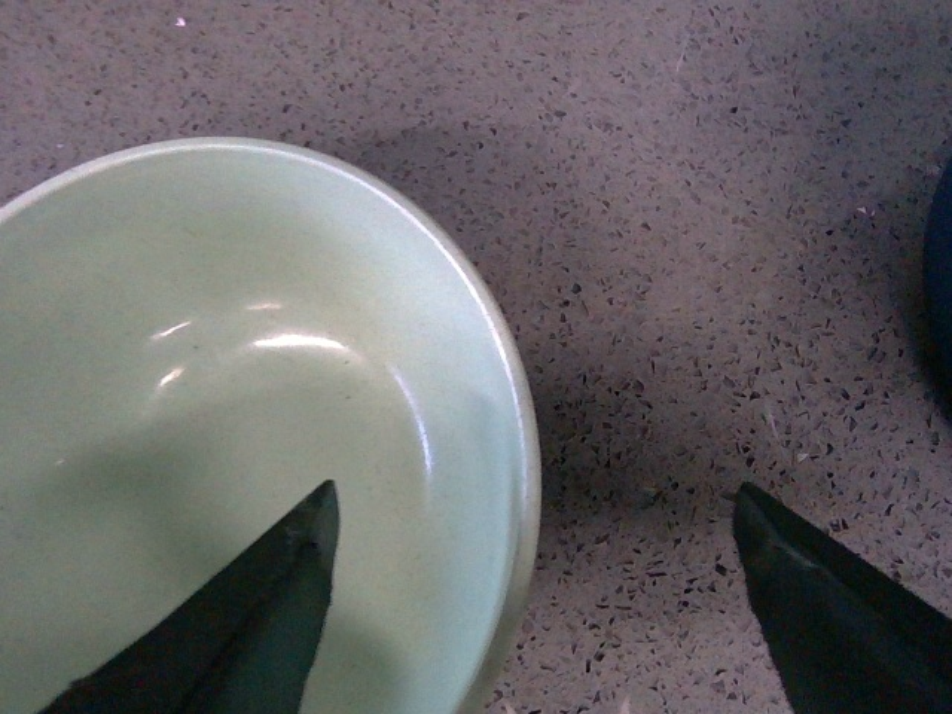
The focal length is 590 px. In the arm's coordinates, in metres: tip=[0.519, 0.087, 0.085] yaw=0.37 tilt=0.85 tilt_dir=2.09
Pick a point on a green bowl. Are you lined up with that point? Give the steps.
Green bowl: at (240, 326)
Where the gripper would land if lowered straight down: (523, 497)
Error right in the image: about -0.071 m
Error up in the image: about 0.043 m
Image right, in the arm's axes = (cos(yaw), sin(yaw)) = (cos(0.37), sin(0.37)) = (0.932, 0.362)
Image up, in the arm's axes = (-sin(yaw), cos(yaw)) = (-0.362, 0.932)
Move = error right * image right + error up * image up = -0.071 * (0.932, 0.362) + 0.043 * (-0.362, 0.932) = (-0.082, 0.014) m
New position = tip + move = (0.519, 0.087) + (-0.082, 0.014) = (0.437, 0.101) m
Distance to move = sqrt((-0.082)^2 + 0.014^2) = 0.083 m
Lined up (within 0.02 m)? 0.083 >= 0.02, so no
